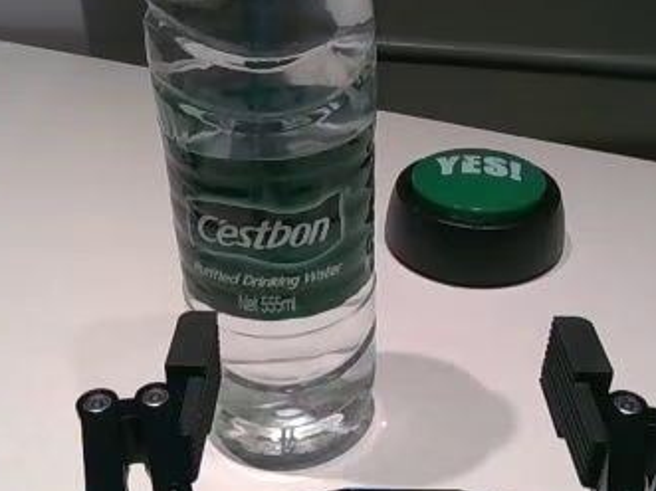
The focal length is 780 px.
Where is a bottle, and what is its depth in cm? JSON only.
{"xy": [270, 133], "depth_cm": 20.2}
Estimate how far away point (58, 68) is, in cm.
63.3
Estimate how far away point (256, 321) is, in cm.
23.4
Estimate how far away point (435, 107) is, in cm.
99.9
